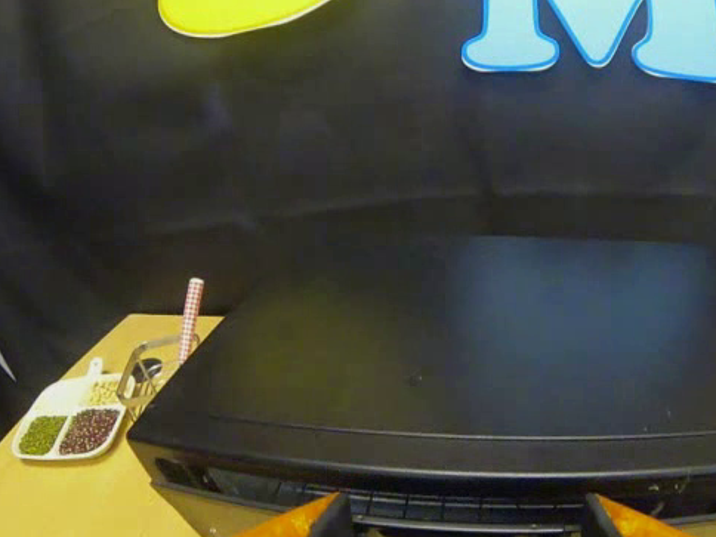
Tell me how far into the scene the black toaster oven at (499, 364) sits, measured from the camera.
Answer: Around 18.4 cm.
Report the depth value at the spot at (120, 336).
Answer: Around 60.4 cm.
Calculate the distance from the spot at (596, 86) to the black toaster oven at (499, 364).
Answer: Around 45.9 cm.
